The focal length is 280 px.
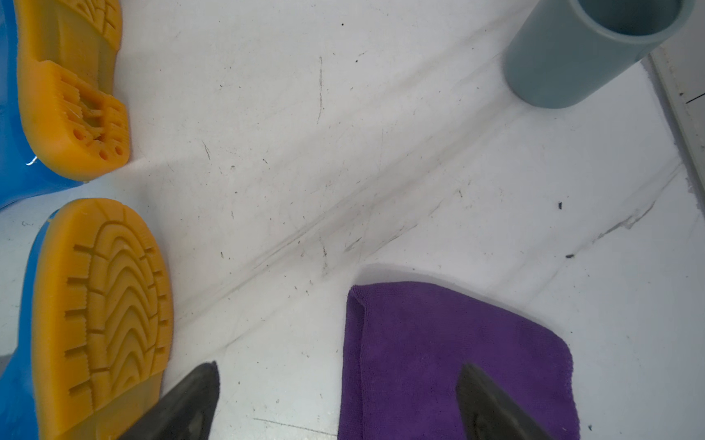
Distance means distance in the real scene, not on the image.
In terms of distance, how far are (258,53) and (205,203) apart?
139mm

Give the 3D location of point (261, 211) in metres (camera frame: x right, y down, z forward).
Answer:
(-0.076, -0.007, 0.225)

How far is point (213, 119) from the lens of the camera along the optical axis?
0.240 metres

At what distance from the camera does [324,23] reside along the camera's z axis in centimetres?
25.8

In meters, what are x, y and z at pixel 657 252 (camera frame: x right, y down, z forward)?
(0.233, 0.023, 0.221)

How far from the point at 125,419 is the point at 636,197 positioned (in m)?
0.391

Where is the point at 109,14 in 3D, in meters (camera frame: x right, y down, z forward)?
(-0.222, -0.176, 0.242)

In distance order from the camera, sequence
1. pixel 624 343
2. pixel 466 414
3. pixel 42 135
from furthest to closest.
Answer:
pixel 624 343 > pixel 42 135 > pixel 466 414

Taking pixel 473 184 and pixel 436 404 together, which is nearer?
pixel 436 404

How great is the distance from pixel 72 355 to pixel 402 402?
196 millimetres

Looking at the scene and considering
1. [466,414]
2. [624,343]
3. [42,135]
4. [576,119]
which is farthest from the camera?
[576,119]

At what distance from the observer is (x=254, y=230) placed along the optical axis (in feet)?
0.729

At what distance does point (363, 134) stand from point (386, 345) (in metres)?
0.158

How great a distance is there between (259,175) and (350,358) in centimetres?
15.4

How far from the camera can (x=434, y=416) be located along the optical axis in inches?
7.64

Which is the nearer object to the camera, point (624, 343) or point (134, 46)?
point (624, 343)

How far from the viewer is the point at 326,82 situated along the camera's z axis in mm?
247

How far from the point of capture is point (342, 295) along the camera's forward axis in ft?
0.701

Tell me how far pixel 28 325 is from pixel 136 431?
0.135 meters

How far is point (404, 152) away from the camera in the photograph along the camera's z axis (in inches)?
9.26

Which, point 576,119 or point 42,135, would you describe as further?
point 576,119

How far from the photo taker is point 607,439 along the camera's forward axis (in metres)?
0.197

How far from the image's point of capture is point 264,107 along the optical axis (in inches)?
9.53
